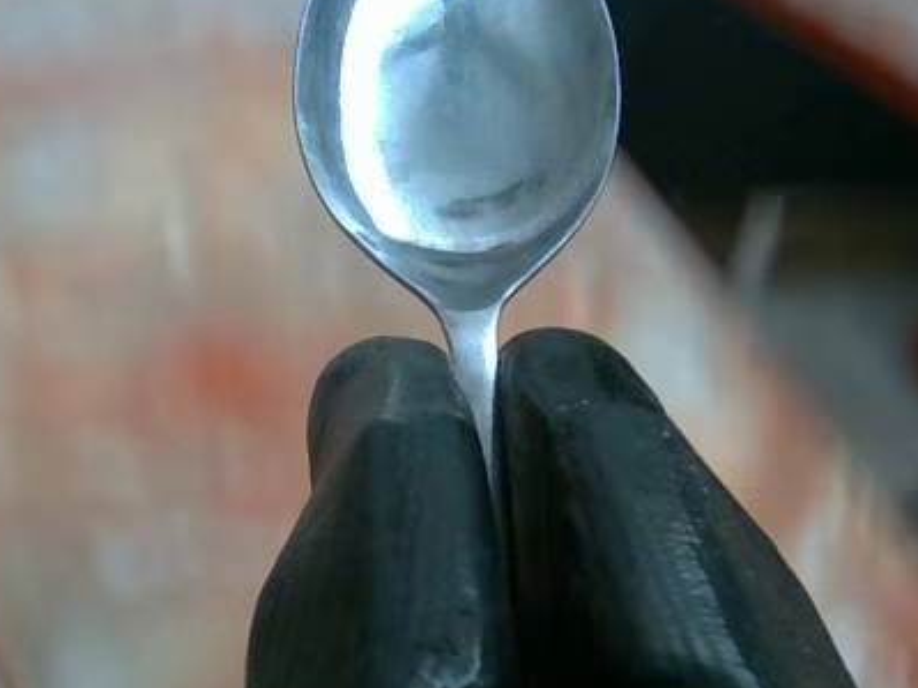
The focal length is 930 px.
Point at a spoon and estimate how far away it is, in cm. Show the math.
Position in the image: (459, 70)
Endpoints: (295, 86), (590, 210)
Apparent span = √((590 - 295)² + (210 - 86)²) = 320 px
Physical span ≈ 4.1 cm
Depth = focal length × physical span / apparent span = 930 × 4.1 / 320 = 11.9 cm
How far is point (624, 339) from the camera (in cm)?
27.3
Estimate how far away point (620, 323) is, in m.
0.279
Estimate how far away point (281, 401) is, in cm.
24.8
